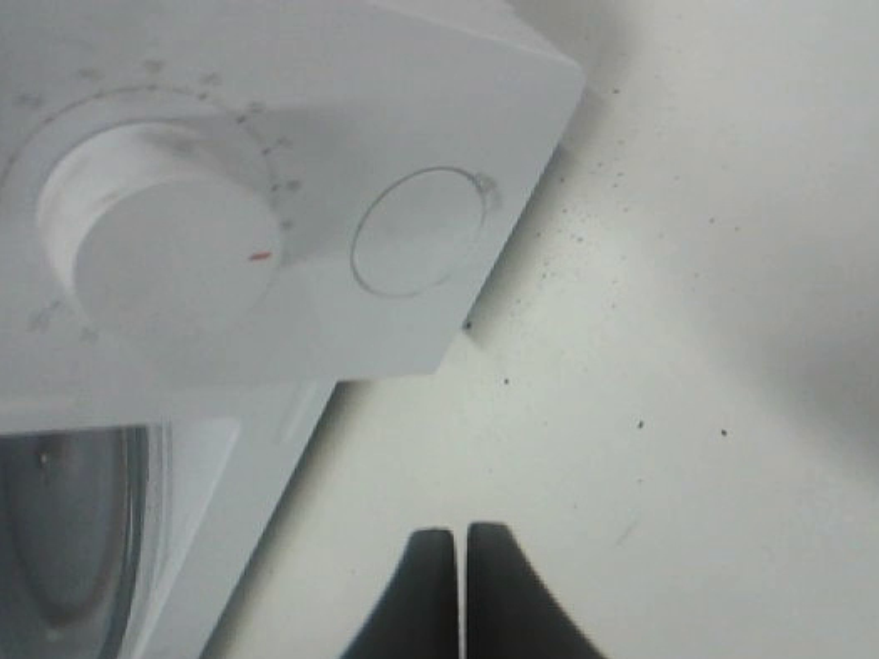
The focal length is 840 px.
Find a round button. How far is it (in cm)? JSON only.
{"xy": [419, 229], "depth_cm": 18.2}
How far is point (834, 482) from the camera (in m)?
0.163
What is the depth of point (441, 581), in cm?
10.0
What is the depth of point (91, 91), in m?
0.127
